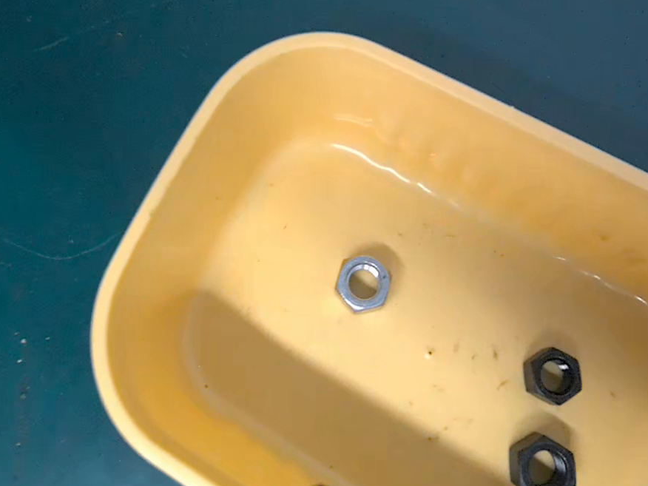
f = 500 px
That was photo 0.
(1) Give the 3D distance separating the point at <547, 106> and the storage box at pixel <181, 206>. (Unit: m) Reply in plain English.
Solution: Taking depth into account, the point at <547, 106> and the storage box at pixel <181, 206> are 0.194 metres apart.
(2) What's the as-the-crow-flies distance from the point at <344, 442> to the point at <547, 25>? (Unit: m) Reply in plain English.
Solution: In the real scene, the point at <344, 442> and the point at <547, 25> are separated by 0.231 metres, point to point.
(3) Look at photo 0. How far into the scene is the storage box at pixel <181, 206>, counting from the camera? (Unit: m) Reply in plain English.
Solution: The storage box at pixel <181, 206> is at a depth of 0.197 metres.
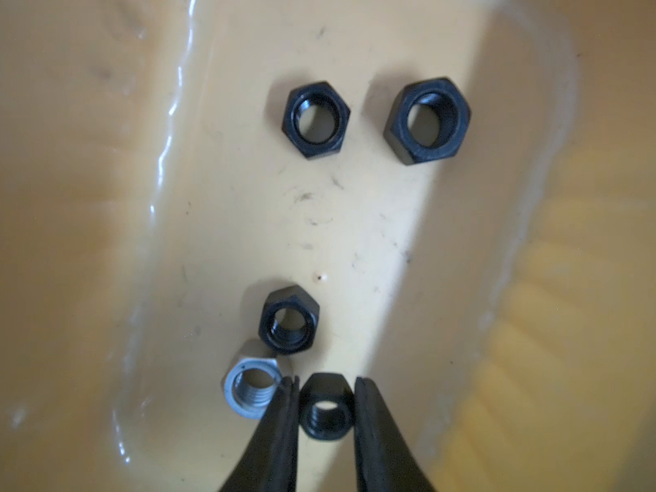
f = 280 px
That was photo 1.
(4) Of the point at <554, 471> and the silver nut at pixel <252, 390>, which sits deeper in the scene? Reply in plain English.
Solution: Of the pair the point at <554, 471> and the silver nut at pixel <252, 390>, the one farther out is the silver nut at pixel <252, 390>.
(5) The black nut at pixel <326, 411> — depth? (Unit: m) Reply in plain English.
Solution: The black nut at pixel <326, 411> sits 0.095 metres from the camera.
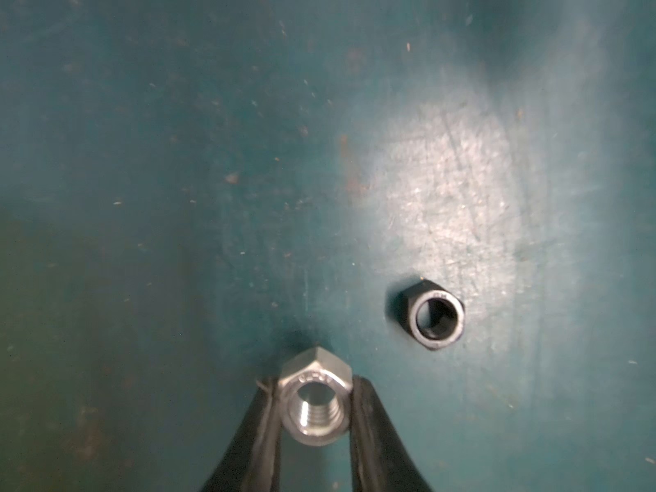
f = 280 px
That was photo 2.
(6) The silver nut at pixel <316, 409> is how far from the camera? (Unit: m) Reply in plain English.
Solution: The camera is separated from the silver nut at pixel <316, 409> by 0.095 metres.
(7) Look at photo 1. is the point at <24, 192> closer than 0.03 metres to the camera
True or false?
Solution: False.
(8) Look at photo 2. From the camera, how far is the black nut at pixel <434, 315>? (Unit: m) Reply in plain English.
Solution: The camera sees the black nut at pixel <434, 315> at a depth of 0.109 metres.
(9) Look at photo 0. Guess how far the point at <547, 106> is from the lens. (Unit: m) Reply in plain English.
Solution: Looking through the camera, the point at <547, 106> is about 0.270 metres away.
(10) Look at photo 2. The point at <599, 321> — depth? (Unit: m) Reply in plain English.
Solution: The range from the camera to the point at <599, 321> is 0.115 metres.
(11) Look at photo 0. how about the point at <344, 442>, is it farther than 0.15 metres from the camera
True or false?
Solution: True.
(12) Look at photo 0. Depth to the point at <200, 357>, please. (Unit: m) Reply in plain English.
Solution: Seen from the camera, the point at <200, 357> lies at a depth of 0.229 metres.
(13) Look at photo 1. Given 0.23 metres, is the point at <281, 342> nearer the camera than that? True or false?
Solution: True.
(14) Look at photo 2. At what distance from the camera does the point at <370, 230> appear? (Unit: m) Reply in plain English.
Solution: As far as I can tell, the point at <370, 230> is 0.110 metres from the camera.
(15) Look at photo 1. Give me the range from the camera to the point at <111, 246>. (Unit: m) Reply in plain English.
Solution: Relative to the camera, the point at <111, 246> sits at a depth of 0.094 metres.
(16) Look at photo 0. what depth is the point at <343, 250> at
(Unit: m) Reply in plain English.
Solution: The point at <343, 250> sits 0.248 metres from the camera.
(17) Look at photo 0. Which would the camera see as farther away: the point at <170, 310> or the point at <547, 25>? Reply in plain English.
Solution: In terms of distance to the camera, between the point at <170, 310> and the point at <547, 25> the larger belongs to the point at <547, 25>.
